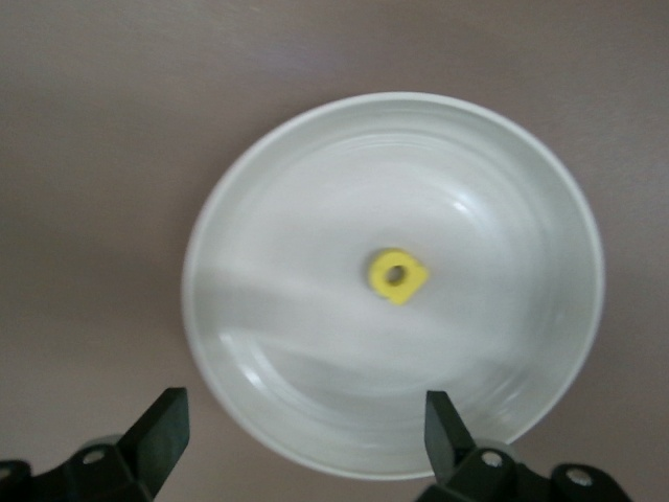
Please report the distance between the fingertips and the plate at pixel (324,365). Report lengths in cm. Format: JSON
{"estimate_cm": 6.0}

